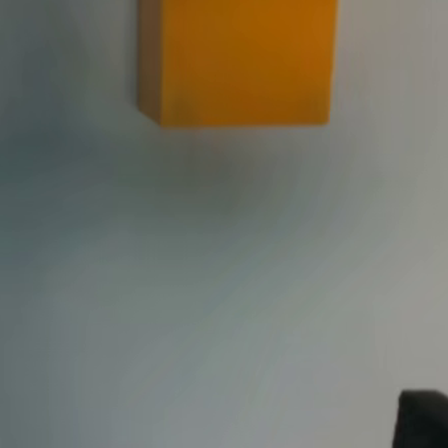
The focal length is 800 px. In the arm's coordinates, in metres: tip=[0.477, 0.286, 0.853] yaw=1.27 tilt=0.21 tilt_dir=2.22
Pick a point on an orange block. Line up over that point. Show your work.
Orange block: pixel (237, 12)
Spot straight below the gripper: (87, 232)
Error right in the picture ≈ 0.033 m
Error up in the picture ≈ 0.062 m
Picture right, in the arm's axes = (cos(yaw), sin(yaw)) = (cos(1.27), sin(1.27)) = (0.296, 0.955)
Picture up, in the arm's axes = (-sin(yaw), cos(yaw)) = (-0.955, 0.296)
Move = error right * picture right + error up * picture up = 0.033 * (0.296, 0.955) + 0.062 * (-0.955, 0.296) = (-0.049, 0.050) m
Target = tip + move = (0.477, 0.286) + (-0.049, 0.050) = (0.428, 0.336) m
Length of the move = sqrt((-0.049)^2 + 0.050^2) = 0.070 m
Lined up before moving (within 0.02 m)? 0.070 >= 0.02, so no
